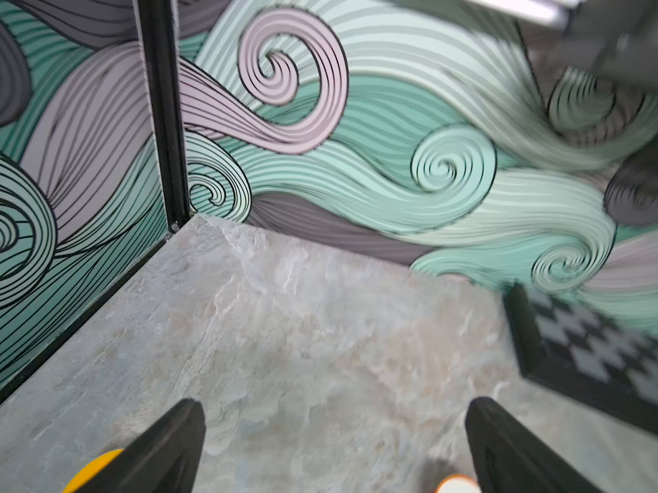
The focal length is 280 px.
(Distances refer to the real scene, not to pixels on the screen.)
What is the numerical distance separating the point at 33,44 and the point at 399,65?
39.4 centimetres

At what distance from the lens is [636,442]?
33.9cm

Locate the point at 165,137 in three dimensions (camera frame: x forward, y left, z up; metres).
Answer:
(0.437, 0.252, 0.158)

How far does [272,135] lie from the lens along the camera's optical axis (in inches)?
18.14

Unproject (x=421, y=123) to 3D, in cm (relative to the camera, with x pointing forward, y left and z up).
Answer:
(42.5, -14.4, 17.7)

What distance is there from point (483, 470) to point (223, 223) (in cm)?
53.0

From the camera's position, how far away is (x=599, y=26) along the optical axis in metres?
0.293

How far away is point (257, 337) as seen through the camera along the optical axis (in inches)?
14.24

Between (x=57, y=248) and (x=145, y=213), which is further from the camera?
(x=145, y=213)

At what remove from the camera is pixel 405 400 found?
12.96 inches

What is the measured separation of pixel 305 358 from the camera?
35.0cm

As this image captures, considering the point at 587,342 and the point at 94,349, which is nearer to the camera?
the point at 94,349

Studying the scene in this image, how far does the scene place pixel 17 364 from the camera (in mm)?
298

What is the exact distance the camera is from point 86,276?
0.364 meters

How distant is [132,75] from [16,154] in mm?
167

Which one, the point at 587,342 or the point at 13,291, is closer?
the point at 13,291

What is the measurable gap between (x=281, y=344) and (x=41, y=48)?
1.213 feet

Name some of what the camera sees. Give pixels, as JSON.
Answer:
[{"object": "yellow spool", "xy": [92, 467]}]
